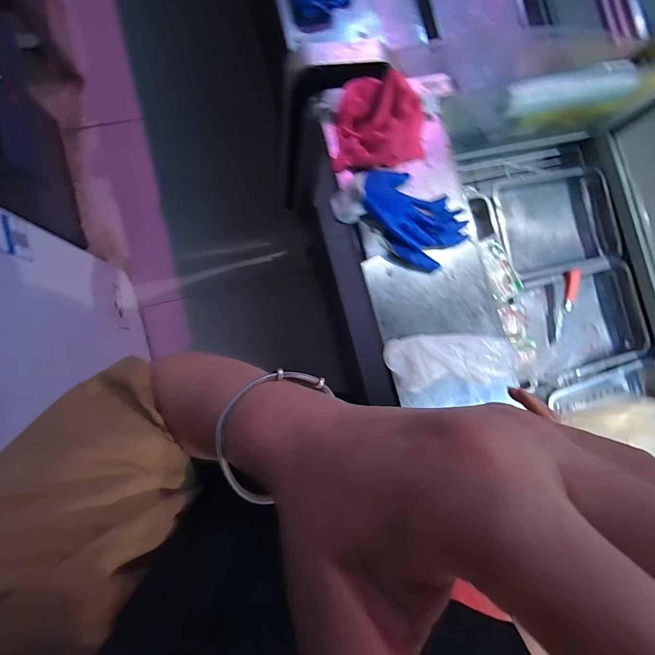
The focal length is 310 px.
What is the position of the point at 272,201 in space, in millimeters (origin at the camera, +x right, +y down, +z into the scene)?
(-290, -657, 1598)

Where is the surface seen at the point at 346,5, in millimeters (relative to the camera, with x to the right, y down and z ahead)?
(39, -658, 623)

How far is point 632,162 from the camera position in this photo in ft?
2.773

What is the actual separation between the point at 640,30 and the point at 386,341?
1058 millimetres

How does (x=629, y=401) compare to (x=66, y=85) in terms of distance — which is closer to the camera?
(x=629, y=401)

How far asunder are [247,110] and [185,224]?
618 millimetres

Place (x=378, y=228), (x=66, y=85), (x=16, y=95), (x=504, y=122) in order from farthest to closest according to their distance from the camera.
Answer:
1. (x=66, y=85)
2. (x=16, y=95)
3. (x=504, y=122)
4. (x=378, y=228)

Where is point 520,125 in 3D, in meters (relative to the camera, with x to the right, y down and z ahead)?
(0.498, -0.521, 0.788)

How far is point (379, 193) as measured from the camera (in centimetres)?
53.0

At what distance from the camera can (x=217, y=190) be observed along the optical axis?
4.851 feet

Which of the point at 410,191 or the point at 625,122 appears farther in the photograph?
the point at 625,122

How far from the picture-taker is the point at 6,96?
817 millimetres

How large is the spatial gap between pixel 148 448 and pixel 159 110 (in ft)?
5.222

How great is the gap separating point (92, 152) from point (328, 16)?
1.105 m

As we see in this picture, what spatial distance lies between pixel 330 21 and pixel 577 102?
0.602 meters

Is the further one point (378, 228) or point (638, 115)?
point (638, 115)

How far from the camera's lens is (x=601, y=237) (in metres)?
0.928

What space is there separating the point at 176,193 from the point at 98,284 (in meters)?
0.597

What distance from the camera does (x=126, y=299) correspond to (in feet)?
3.706

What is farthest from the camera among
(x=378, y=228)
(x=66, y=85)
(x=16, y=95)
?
(x=66, y=85)

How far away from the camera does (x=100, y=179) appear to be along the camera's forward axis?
122.0cm

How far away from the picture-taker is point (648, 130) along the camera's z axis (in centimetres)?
78.7

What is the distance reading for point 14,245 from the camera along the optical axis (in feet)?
2.247
